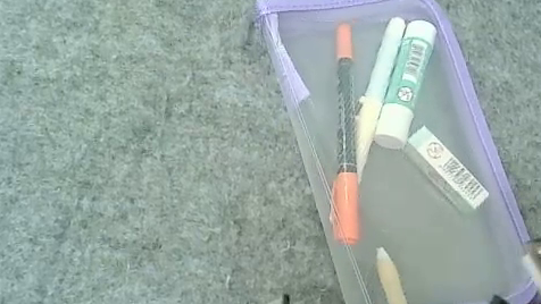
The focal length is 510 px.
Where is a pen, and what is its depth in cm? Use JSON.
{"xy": [346, 192], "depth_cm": 31.2}
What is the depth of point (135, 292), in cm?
27.4
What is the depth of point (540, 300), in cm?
33.7
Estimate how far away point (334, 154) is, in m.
0.315
